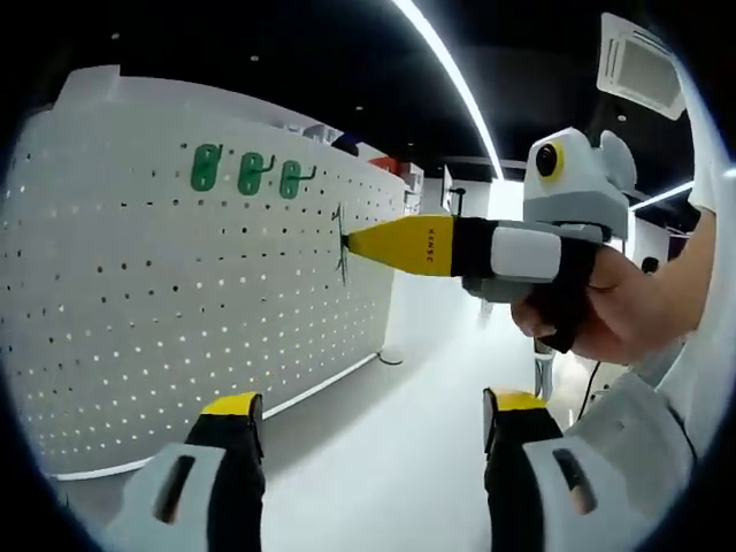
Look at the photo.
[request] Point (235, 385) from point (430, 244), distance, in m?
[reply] Approximately 0.275 metres
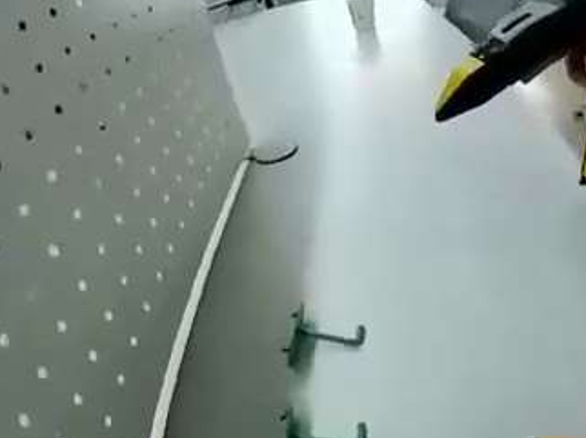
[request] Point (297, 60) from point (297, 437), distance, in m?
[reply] Approximately 0.712 metres
